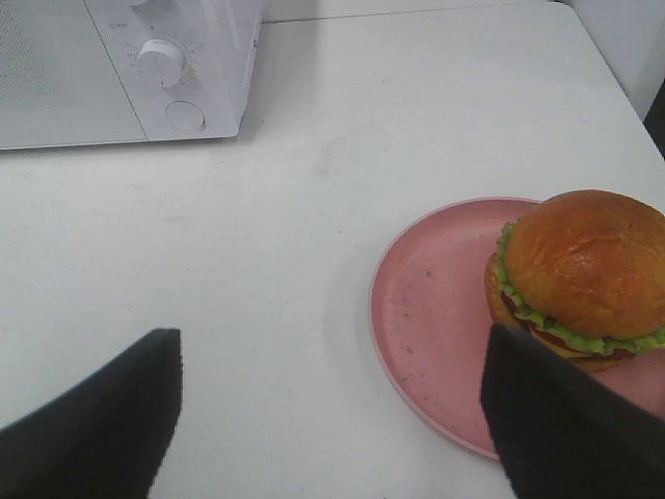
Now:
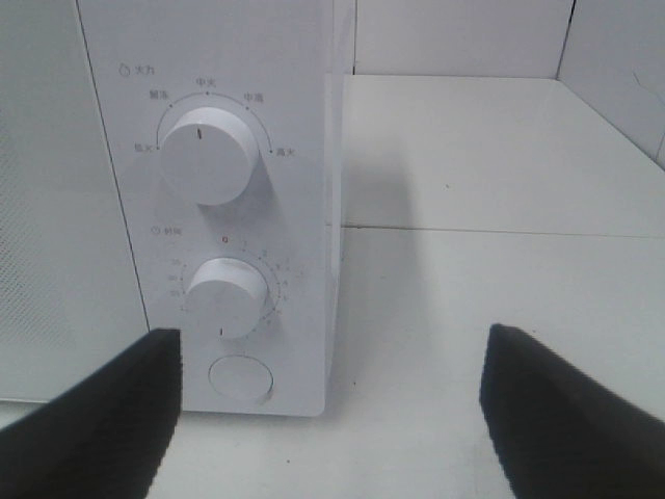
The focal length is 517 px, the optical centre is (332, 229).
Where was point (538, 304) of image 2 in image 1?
[393, 62]
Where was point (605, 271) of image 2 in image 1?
[449, 35]
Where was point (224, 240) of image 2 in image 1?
[151, 28]
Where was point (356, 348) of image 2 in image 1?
[266, 103]
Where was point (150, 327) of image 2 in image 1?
[124, 87]
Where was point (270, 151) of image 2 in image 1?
out of view
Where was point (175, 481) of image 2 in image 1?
[160, 176]
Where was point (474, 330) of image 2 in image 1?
[344, 84]
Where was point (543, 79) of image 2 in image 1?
out of view
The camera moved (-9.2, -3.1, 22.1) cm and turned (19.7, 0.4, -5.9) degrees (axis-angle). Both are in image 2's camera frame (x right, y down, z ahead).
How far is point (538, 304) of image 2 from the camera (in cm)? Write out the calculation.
Same point in image 1: (393, 62)
Lens distortion: small
With the camera's turn undone = (393, 62) rotated by (-19.7, -0.4, 5.9) degrees = (394, 252)
Parallax in x = 394 - 538 = -144 px
Pixels from centre = 394 - 332 = 62 px
Depth = (focal length * move right - pixels from centre * move ahead) / parallax = (517 * (-9.2) - 62 * 22.1) / (-144) = (-4756.4 - 1370.2) / (-144) = -6126.6 / (-144) = 42.5 cm
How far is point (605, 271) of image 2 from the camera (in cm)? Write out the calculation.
Same point in image 1: (449, 35)
Lens distortion: small
With the camera's turn undone = (449, 35) rotated by (-19.7, -0.4, 5.9) degrees = (448, 233)
Parallax in x = 448 - 605 = -157 px
Pixels from centre = 448 - 332 = 116 px
Depth = (focal length * move right - pixels from centre * move ahead) / parallax = (517 * (-9.2) - 116 * 22.1) / (-157) = (-4756.4 - 2563.6) / (-157) = -7320 / (-157) = 46.6 cm
